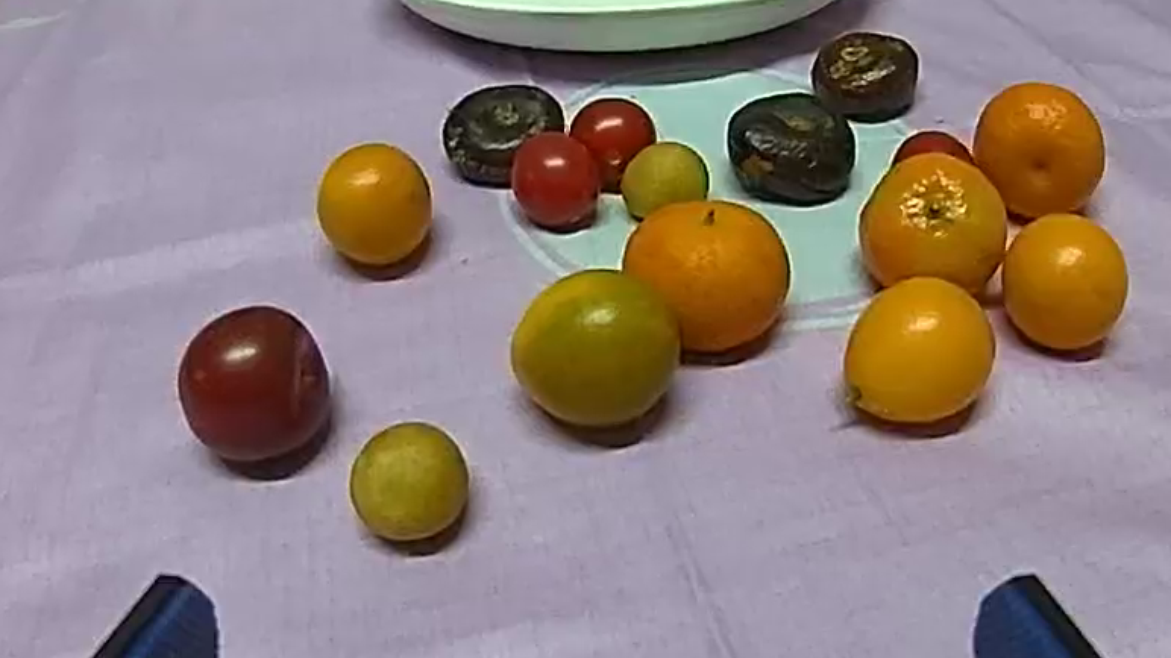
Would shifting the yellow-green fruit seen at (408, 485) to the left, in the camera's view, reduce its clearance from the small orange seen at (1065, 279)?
no
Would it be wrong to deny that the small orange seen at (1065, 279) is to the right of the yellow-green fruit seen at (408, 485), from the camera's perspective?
yes
